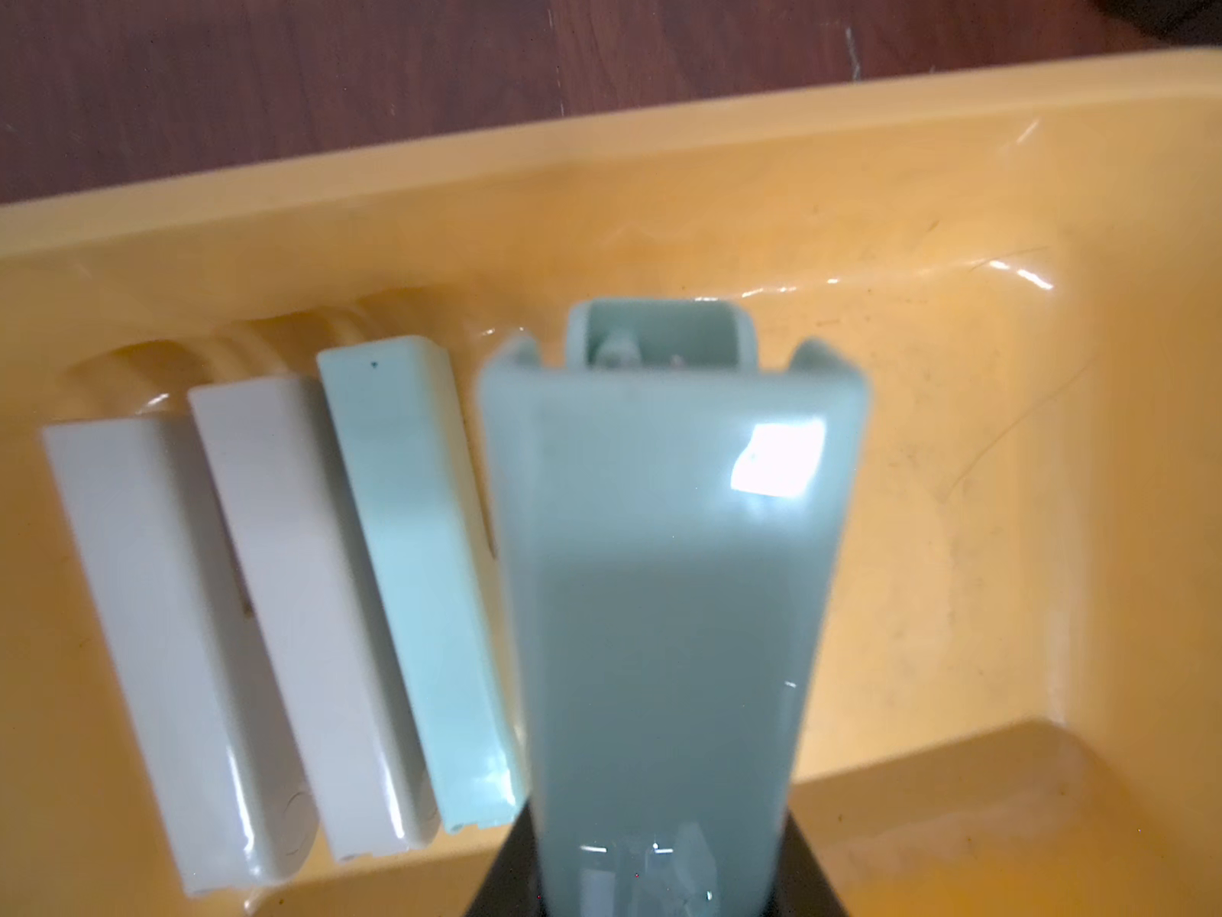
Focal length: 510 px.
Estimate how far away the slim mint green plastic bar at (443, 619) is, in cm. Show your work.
Real size ≈ 13.7 cm
Endpoints: (378, 341), (492, 825)
Size in pixels = √((492 - 378)² + (825 - 341)²) = 497 px
Distance from the camera = focal length × real size / size in pixels = 510 × 13.7 / 497 = 14.1 cm
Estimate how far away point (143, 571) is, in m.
0.138
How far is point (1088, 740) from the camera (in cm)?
20.1
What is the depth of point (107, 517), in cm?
13.5
